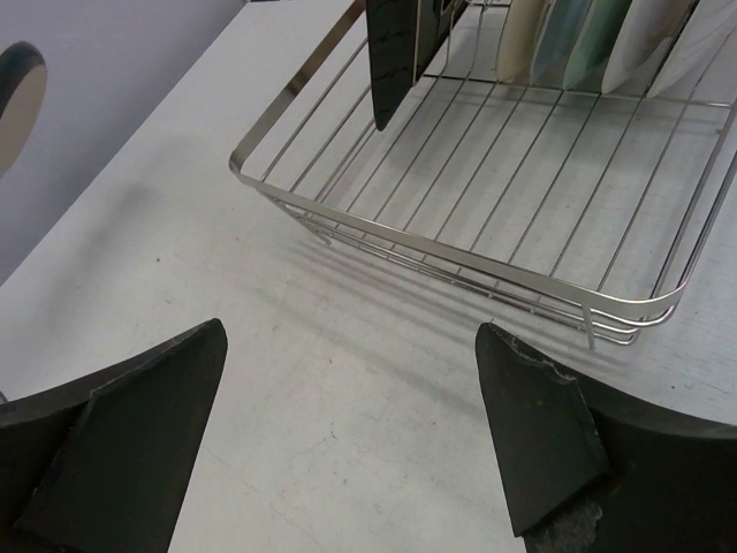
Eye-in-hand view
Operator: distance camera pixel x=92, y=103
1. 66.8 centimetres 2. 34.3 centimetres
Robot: 1
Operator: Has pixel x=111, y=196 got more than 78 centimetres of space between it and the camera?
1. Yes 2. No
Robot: 2
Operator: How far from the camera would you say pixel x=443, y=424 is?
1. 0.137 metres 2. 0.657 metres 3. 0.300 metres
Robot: 3
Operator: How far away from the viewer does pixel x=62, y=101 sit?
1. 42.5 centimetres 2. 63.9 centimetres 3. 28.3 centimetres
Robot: 2
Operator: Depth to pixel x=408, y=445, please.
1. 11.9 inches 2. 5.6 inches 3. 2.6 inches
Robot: 1
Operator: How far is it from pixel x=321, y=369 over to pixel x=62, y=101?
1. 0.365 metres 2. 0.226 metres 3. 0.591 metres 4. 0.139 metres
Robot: 3
